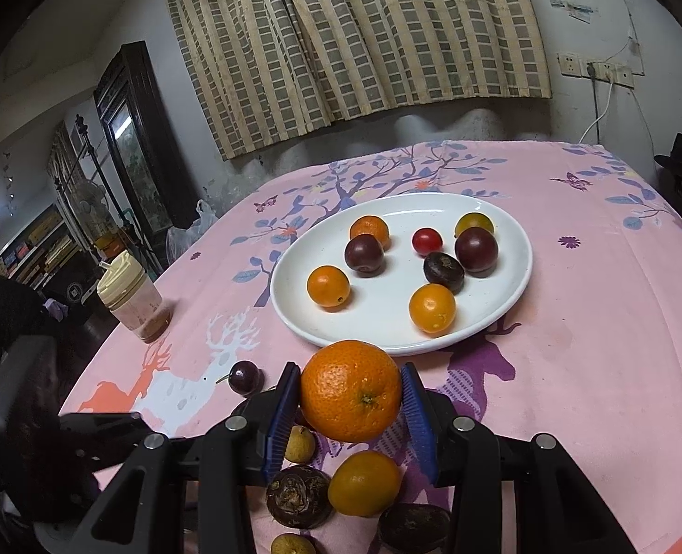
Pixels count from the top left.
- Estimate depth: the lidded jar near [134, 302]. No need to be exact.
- I'd say 31 cm.
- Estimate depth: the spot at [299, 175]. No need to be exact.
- I'd say 70 cm.
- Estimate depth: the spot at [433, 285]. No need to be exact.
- I'd say 20 cm.
